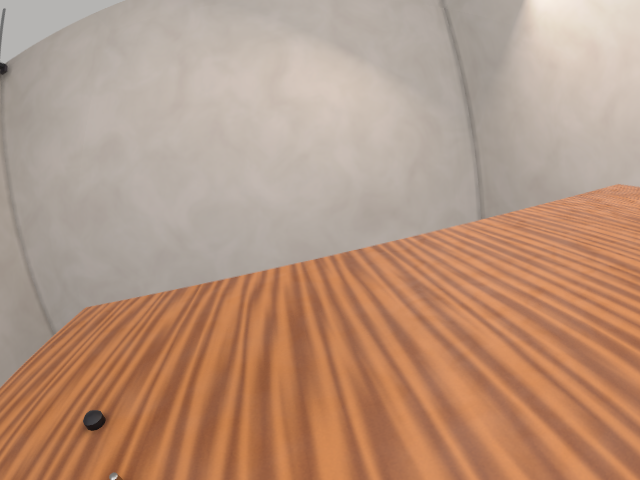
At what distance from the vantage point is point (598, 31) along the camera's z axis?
0.816 m

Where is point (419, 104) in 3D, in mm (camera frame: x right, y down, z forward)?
(734, -999, 2058)

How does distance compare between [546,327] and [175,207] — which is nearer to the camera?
[546,327]

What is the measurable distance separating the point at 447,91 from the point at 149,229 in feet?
7.947

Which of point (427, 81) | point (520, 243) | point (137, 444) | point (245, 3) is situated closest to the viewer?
point (137, 444)

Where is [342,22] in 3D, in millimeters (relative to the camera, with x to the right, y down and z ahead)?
(161, -1554, 1834)

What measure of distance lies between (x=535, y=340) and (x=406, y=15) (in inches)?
99.42

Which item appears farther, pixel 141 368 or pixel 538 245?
pixel 538 245

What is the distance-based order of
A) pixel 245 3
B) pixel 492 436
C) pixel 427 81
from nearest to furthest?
pixel 492 436 < pixel 245 3 < pixel 427 81

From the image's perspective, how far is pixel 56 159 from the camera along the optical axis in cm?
166.7

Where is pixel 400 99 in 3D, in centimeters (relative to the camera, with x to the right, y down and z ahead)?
(58.0, -101.3, 202.7)

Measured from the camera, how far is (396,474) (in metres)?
0.123

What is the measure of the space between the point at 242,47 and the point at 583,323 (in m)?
2.220

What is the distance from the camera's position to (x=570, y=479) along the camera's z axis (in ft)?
0.265

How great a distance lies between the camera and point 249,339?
289mm

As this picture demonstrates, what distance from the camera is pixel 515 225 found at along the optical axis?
1.543 ft

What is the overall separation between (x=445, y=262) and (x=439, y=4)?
2.608m

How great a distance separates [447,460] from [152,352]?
29.2 cm

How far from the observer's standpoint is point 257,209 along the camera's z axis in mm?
2029

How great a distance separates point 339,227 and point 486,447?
2.040 m

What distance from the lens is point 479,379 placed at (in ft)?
0.573

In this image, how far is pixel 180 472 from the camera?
5.34 inches
